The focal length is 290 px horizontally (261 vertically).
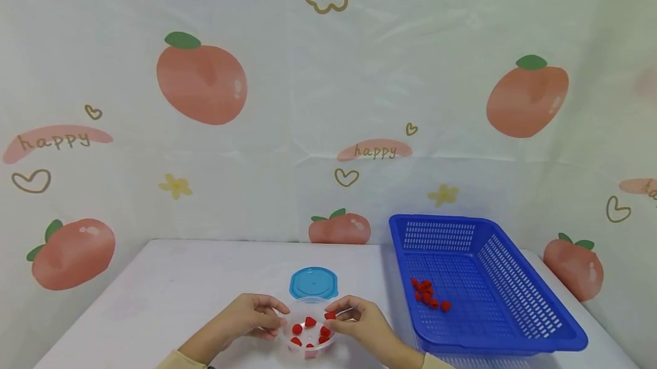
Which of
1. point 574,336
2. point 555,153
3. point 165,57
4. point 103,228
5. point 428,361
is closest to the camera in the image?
point 428,361

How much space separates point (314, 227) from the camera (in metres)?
0.72

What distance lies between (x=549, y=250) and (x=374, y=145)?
21.43 inches

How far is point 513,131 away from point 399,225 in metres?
0.33

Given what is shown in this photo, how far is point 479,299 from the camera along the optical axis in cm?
58.1

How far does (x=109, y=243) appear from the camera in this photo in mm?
678

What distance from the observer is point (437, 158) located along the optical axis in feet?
2.02

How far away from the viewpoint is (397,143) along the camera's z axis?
59.6 cm

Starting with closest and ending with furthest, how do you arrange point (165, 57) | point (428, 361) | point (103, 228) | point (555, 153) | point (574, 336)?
point (428, 361), point (574, 336), point (165, 57), point (555, 153), point (103, 228)

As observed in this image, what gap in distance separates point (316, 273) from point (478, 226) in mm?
414

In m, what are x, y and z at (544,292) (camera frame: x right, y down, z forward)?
(0.387, 0.214, 0.486)

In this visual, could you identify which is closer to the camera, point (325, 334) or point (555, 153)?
point (325, 334)

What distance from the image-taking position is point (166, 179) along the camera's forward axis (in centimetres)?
64.7

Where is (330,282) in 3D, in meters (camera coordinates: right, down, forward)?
(0.006, 0.237, 0.619)

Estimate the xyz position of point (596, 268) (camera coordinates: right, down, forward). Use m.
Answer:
(0.555, 0.194, 0.558)

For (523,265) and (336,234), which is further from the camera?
(336,234)

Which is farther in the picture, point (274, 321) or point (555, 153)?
point (555, 153)

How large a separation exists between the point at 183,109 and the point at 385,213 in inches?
19.29

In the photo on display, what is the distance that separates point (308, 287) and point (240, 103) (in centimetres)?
43.7

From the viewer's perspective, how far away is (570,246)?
0.62 metres

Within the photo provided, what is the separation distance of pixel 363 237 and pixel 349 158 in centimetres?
25.3

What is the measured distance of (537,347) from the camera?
398mm

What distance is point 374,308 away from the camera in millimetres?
446
